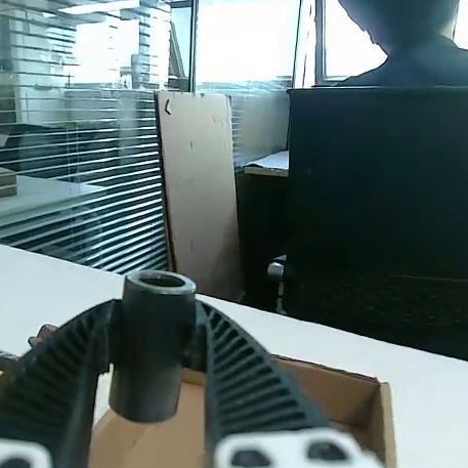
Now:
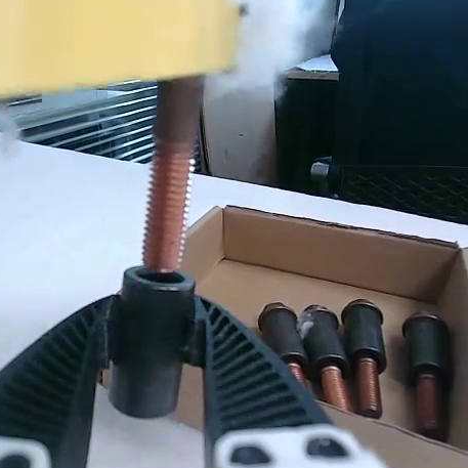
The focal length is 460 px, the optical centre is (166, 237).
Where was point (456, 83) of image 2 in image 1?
[388, 205]
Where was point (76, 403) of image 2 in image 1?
on the gripper
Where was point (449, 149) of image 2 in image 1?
[386, 260]
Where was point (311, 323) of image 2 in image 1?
hidden
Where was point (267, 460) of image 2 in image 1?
on the gripper
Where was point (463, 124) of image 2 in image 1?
[397, 240]
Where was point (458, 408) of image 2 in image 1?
out of view
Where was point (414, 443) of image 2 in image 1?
out of view
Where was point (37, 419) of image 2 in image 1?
on the gripper
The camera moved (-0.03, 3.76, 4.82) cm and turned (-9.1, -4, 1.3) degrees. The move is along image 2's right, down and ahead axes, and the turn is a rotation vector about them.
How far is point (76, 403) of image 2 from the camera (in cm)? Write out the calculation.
Same point in image 1: it moves with the camera, so can't triangulate
Estimated depth: about 8.7 cm
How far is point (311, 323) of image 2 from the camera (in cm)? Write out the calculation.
Same point in image 1: hidden, so can't triangulate
Estimated depth: about 23.0 cm
